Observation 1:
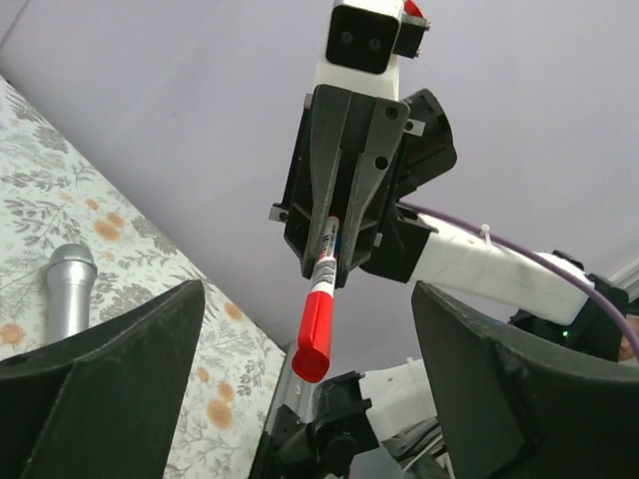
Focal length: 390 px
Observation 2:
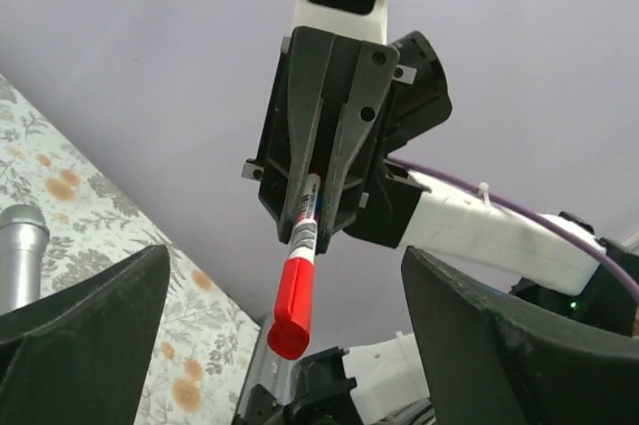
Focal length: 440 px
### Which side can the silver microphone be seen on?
Left.

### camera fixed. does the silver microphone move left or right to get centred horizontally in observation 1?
Right.

